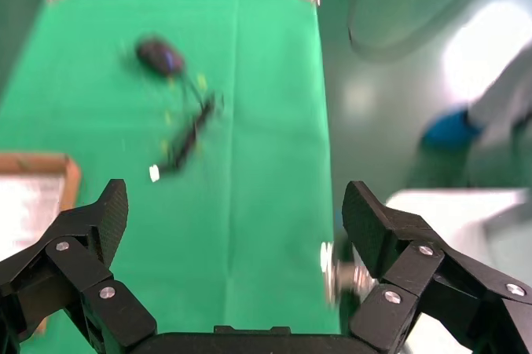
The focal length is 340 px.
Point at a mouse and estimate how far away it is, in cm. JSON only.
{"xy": [159, 56], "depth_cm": 59.8}
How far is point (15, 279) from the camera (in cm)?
9.4
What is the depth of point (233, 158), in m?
0.532
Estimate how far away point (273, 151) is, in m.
0.535
